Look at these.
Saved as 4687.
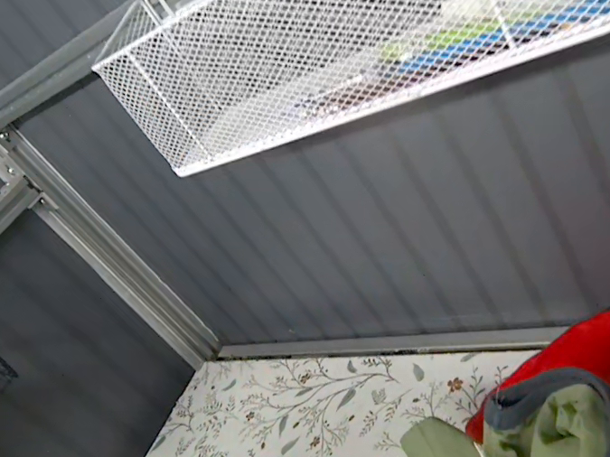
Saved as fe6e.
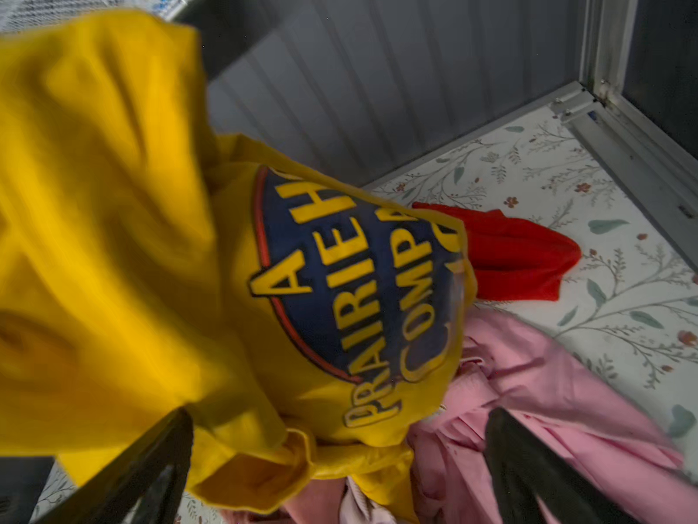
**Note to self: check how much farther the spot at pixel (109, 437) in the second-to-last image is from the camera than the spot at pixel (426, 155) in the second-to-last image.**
Approx. 360 millimeters

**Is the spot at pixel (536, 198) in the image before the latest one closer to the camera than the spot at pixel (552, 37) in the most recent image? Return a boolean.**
False

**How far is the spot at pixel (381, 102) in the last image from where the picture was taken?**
Approx. 461 millimeters

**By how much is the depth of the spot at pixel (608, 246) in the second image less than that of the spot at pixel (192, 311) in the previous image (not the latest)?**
707 millimeters

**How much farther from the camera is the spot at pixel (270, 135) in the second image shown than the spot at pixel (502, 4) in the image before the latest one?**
149 millimeters

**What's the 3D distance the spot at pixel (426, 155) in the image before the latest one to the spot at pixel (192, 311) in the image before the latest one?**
Approx. 571 millimeters

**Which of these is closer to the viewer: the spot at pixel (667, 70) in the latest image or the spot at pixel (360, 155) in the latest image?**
The spot at pixel (667, 70) in the latest image

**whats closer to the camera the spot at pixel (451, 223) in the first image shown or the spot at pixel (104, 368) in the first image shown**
The spot at pixel (451, 223) in the first image shown

